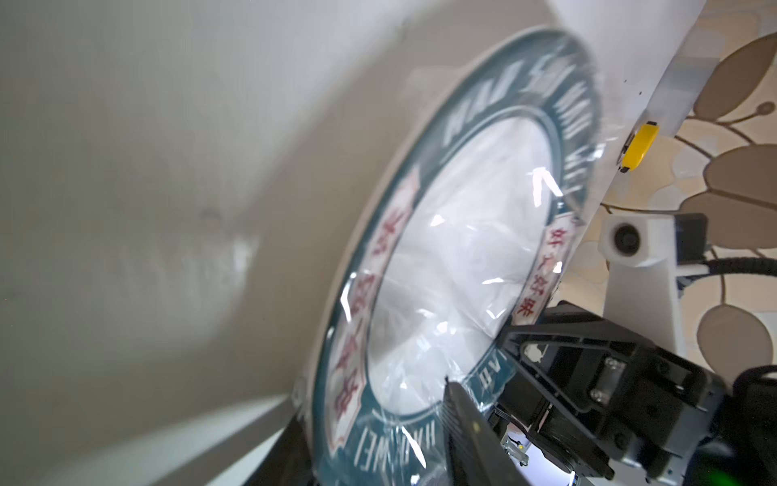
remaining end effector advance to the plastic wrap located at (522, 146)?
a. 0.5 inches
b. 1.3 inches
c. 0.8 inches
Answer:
b
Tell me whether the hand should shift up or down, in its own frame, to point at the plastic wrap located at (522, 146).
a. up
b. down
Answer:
a
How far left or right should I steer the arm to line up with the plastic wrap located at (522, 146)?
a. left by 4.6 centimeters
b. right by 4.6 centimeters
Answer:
b
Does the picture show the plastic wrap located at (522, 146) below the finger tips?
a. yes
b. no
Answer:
b
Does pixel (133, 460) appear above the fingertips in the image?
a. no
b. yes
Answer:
a
